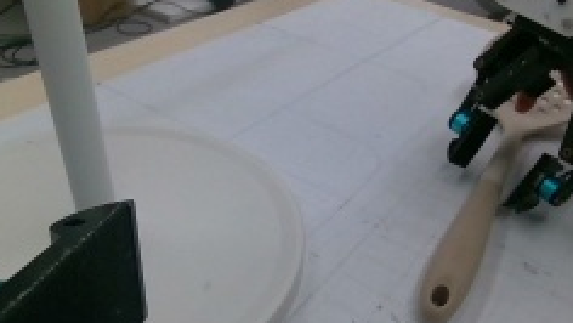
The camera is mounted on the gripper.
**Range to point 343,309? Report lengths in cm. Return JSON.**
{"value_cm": 25.2}

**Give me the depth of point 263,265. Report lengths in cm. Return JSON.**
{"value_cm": 25.9}

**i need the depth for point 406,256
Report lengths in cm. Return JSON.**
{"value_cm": 28.8}

